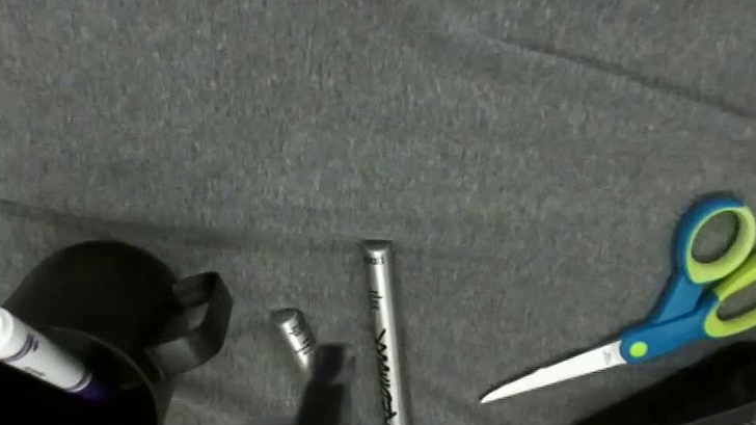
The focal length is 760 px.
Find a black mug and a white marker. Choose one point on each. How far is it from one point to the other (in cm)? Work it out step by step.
Black mug: at (139, 319), depth ≈ 32.6 cm
White marker: at (1, 338), depth ≈ 25.8 cm
Gap across the image ≈ 2.1 cm
Depth gap = 32.6 - 25.8 = 6.8 cm
Straight-line distance = sqrt(gap across the image^2 + depth gap^2) = sqrt(2.1^2 + 6.8^2) = 7.1 cm
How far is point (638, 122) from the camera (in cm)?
38.3
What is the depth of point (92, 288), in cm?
33.3
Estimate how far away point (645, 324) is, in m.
0.43
